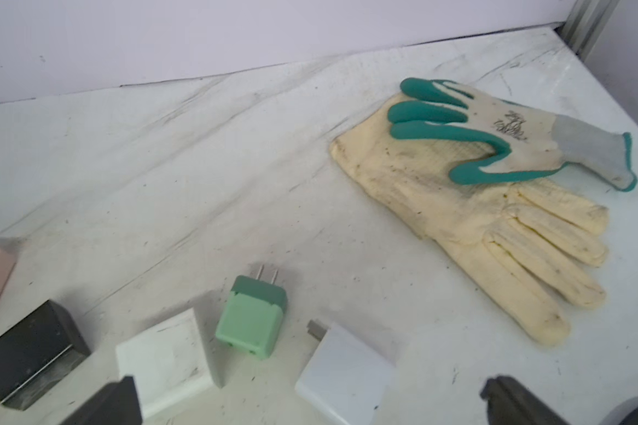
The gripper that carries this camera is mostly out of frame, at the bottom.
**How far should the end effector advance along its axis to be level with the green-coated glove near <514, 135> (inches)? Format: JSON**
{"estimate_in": 11.7}

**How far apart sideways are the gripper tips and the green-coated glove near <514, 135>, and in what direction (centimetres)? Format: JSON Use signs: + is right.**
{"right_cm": 21.0}

